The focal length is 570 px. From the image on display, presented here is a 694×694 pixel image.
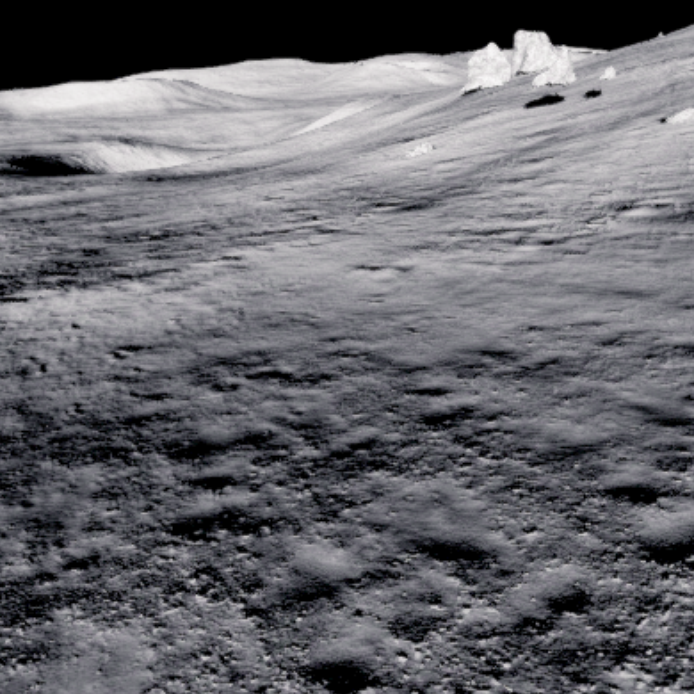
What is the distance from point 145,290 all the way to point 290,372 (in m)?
11.4

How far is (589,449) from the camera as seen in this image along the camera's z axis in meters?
7.73

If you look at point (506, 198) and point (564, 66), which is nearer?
point (506, 198)

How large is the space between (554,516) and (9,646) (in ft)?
20.2

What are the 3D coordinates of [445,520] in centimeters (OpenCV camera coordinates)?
(123, 215, 690)

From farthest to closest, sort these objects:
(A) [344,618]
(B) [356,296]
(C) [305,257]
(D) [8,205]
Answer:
(D) [8,205], (C) [305,257], (B) [356,296], (A) [344,618]

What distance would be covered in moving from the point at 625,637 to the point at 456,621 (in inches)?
60.6

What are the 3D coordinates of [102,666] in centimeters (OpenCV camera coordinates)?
(-241, 317, 566)

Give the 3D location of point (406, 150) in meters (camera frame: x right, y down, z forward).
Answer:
(4.72, -15.12, 44.45)

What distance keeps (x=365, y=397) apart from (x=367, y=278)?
28.1ft

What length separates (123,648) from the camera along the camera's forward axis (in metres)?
5.83

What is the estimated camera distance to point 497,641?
516 cm

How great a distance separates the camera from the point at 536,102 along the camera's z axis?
47.6 metres

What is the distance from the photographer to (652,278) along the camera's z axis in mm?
13572

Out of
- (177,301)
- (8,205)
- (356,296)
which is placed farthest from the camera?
(8,205)

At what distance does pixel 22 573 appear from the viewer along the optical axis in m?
7.25

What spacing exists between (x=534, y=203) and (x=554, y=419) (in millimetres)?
17051

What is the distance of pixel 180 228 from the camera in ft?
111

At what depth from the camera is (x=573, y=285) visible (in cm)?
1422

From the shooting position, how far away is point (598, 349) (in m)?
10.6

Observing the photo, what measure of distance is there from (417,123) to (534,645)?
186 feet

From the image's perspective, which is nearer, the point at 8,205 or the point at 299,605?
the point at 299,605

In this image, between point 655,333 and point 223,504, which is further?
point 655,333
